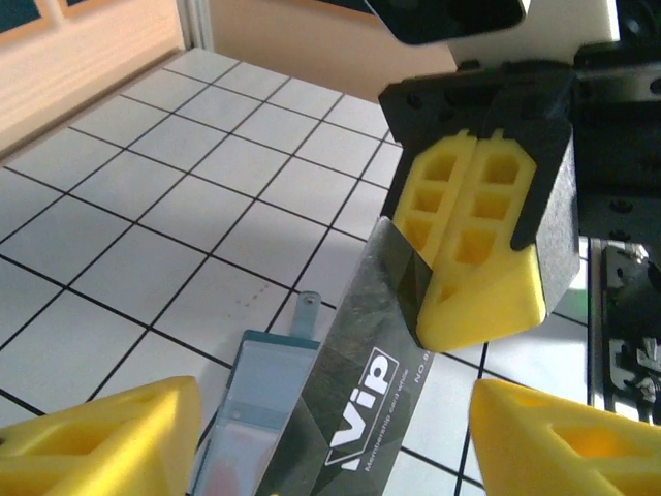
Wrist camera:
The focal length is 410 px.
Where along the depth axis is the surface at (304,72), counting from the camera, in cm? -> About 74.7 centimeters.
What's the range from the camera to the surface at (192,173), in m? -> About 0.524 meters.
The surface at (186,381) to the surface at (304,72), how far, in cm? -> About 74.9 centimeters.
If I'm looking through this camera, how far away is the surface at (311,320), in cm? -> About 40.1 centimeters.
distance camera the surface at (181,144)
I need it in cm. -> About 55.9 centimeters.
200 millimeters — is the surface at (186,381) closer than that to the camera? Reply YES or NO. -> YES.
